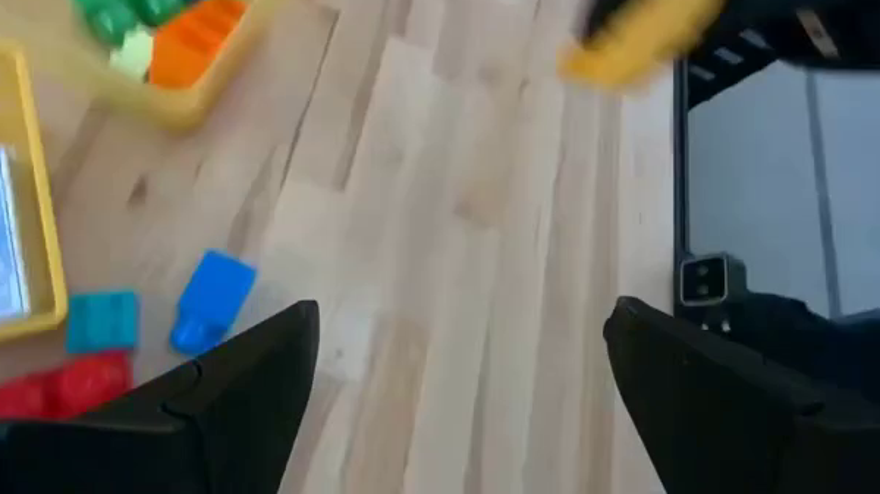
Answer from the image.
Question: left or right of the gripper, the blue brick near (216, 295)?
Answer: Left, I think.

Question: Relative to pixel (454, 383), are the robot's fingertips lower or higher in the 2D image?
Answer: The robot's fingertips are higher in the 2D image.

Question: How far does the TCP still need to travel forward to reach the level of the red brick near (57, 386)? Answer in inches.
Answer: Looks like 3.9in.

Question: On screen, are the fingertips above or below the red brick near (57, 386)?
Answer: In the photo, the fingertips are above the red brick near (57, 386).

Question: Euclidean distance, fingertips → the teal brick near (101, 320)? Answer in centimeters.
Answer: Approximately 24.1cm.

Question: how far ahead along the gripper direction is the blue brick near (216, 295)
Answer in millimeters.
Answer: 149mm from the fingertips.

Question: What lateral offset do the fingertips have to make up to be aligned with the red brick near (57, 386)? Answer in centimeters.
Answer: Maybe 19.2cm left.

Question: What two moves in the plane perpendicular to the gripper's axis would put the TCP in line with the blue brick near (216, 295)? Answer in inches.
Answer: It's 5.1in left and 2.8in down.

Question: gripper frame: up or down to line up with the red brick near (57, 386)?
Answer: Shift down.

